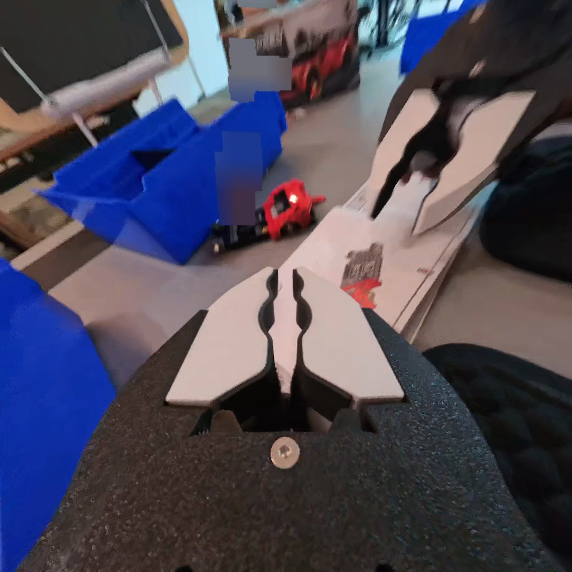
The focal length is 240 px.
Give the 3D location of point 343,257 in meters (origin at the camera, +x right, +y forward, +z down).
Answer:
(0.055, 0.230, -0.027)

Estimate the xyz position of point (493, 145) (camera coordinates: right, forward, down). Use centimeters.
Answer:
(12.2, 14.1, -8.3)

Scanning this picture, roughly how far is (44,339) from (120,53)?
0.44m

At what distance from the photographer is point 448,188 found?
15.1 cm

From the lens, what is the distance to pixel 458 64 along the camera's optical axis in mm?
157

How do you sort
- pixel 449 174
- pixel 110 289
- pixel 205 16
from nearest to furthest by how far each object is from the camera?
pixel 449 174 → pixel 110 289 → pixel 205 16

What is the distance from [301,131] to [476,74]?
14.50 inches

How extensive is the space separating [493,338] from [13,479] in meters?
0.25

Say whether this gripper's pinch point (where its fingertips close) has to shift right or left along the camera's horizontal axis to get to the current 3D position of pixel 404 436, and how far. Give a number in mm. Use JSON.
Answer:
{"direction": "right", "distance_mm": 28}

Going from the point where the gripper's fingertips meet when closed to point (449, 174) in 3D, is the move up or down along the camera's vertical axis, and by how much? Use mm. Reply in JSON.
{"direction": "up", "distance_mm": 62}

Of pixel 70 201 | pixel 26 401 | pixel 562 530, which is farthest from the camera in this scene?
pixel 70 201

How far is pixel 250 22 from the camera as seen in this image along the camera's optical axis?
1.518 ft

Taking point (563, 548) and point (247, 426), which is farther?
point (247, 426)

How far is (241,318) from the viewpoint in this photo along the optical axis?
0.09 m

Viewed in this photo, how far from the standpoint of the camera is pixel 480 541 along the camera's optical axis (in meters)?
0.04

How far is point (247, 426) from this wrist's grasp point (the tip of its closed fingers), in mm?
109

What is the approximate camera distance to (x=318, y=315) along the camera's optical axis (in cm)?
9.1

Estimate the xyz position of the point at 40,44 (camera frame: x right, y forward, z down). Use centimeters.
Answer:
(-32.2, 31.5, -31.7)

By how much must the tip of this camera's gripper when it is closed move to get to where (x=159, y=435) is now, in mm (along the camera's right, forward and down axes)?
(-29, -88, 44)

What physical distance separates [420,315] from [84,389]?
254 millimetres

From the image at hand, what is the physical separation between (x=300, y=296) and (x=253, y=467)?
0.07m

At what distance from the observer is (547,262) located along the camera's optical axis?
0.17 meters

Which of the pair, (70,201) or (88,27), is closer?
(70,201)

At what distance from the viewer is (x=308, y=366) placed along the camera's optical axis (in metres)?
0.07

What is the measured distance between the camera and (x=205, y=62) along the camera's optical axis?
4104 millimetres

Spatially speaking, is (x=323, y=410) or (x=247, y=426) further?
(x=247, y=426)

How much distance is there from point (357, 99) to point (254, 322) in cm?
58.7
